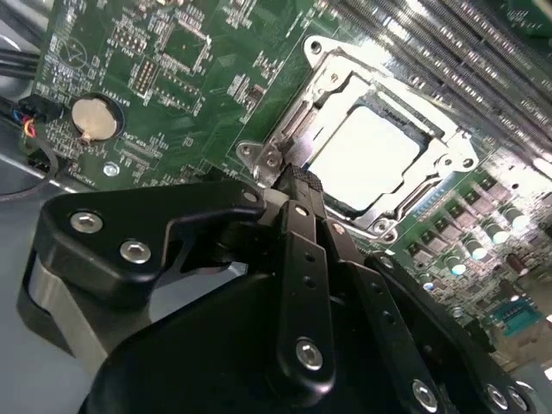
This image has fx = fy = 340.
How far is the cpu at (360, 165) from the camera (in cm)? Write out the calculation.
True span: about 4.4 cm
Endpoints: (335, 197), (394, 125)
Apparent span = sqrt((394 - 335)^2 + (197 - 125)^2) = 93 px
Distance = focal length * true span / apparent span = 340 * 4.4 / 93 = 16.1 cm
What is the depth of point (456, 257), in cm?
20.2
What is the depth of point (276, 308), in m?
0.075
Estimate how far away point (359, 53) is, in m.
0.143
